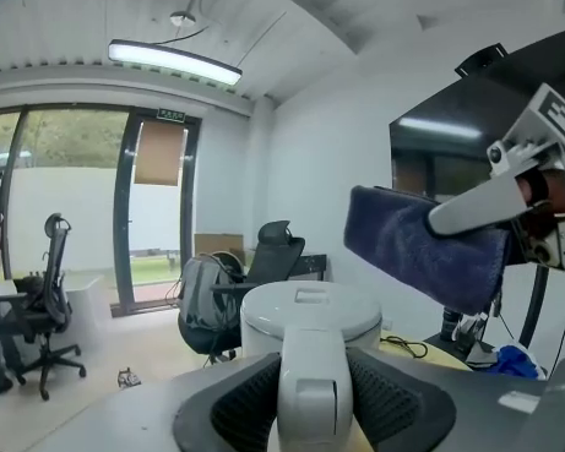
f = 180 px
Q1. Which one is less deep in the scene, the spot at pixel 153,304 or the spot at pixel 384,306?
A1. The spot at pixel 384,306.

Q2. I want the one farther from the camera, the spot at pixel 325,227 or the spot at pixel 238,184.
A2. The spot at pixel 238,184.

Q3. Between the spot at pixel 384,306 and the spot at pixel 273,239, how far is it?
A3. 88 centimeters.

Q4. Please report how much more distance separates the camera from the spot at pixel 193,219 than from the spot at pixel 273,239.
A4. 98 centimeters.

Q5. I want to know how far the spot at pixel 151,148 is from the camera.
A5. 203 centimeters.

